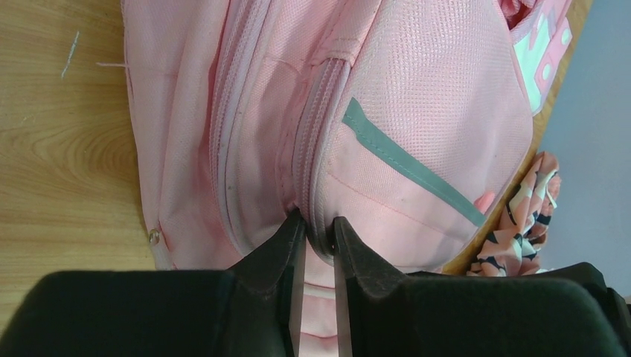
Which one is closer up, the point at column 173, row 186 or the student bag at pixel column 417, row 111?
point at column 173, row 186
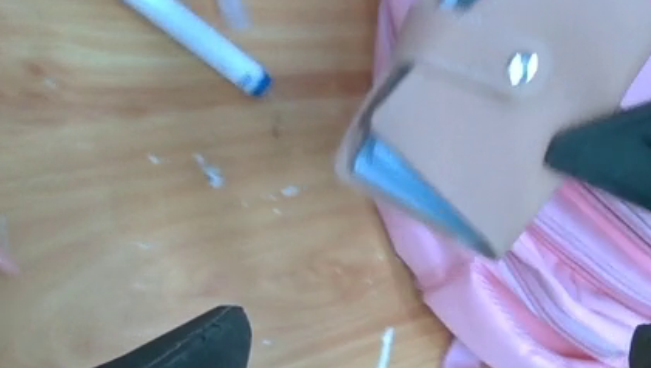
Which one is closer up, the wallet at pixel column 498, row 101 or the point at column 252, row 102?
wallet at pixel column 498, row 101
